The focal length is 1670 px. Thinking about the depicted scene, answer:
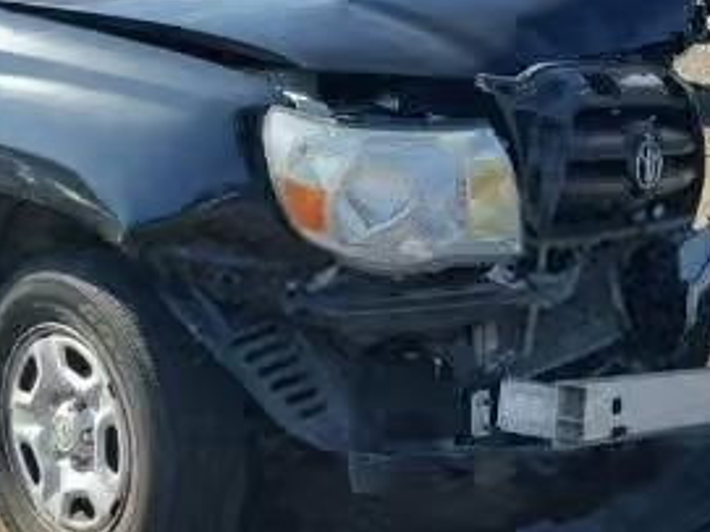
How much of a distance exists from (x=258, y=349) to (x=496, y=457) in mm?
521

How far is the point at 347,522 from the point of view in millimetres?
4230

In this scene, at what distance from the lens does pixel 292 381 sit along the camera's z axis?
11.2 ft

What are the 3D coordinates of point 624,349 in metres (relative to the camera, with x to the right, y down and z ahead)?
(0.63, 0.19, 4.05)

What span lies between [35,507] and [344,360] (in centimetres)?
94

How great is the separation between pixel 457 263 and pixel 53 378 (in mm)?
1007

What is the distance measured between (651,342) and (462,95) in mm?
915

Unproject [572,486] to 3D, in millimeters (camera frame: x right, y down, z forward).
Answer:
(497, 505, 3981)

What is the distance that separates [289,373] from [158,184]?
0.47m

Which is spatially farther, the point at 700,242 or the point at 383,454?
the point at 700,242

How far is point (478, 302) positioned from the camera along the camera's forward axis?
345 centimetres

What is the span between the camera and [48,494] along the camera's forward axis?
3.87 m

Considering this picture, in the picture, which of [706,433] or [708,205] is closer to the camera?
[706,433]

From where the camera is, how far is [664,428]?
358 centimetres

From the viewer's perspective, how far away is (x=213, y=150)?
3408 mm

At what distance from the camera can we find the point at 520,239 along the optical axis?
3.48 meters

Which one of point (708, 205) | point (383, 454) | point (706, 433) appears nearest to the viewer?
point (383, 454)

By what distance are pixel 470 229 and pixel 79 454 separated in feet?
3.46

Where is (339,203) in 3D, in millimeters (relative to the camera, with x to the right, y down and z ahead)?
(-31, -124, 3316)

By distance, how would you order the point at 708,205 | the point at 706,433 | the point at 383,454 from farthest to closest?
the point at 708,205 > the point at 706,433 > the point at 383,454

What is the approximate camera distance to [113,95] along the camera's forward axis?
357 cm

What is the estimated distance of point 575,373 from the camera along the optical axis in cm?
384

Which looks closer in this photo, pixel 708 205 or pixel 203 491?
pixel 203 491
